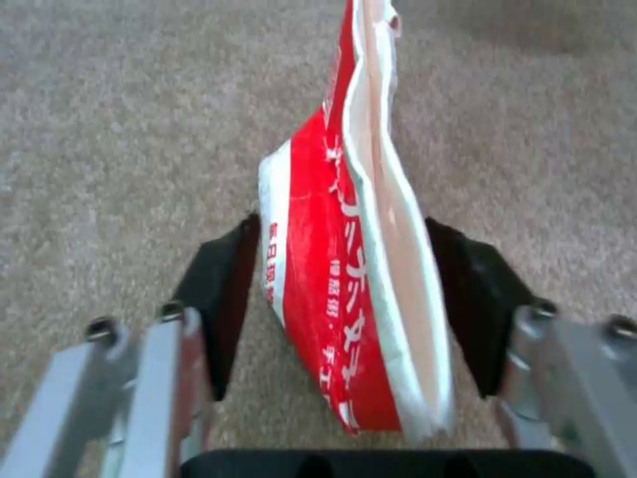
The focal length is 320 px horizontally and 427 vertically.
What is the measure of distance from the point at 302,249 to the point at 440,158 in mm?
123

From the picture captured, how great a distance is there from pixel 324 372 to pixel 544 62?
28.1cm

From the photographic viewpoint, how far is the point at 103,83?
21.9cm

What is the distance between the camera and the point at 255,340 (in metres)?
0.155

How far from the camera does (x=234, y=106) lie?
0.220 m

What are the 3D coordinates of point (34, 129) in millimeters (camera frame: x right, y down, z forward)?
(-175, -51, 198)

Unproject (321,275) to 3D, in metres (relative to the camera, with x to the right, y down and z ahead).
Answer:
(0.001, 0.011, 0.129)

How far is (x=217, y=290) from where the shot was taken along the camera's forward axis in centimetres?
8.6

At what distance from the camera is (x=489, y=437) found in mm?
146

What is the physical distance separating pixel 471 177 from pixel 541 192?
0.045m

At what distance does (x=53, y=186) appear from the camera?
0.182 metres

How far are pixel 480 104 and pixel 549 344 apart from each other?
0.666ft

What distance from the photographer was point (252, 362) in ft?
0.494

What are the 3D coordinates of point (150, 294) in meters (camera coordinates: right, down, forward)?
(-0.083, 0.020, 0.160)

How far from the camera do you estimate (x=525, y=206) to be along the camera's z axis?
0.664ft

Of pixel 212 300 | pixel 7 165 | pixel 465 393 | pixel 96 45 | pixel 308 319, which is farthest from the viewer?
pixel 96 45

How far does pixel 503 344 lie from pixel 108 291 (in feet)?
0.555

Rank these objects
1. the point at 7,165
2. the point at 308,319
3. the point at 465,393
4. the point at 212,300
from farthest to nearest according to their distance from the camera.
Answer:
the point at 7,165, the point at 465,393, the point at 308,319, the point at 212,300

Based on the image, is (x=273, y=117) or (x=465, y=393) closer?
(x=465, y=393)

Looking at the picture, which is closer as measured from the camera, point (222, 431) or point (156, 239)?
point (222, 431)

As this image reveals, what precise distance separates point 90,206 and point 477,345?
0.640ft

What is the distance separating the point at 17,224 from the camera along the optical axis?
16.8 centimetres

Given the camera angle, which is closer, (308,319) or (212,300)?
(212,300)
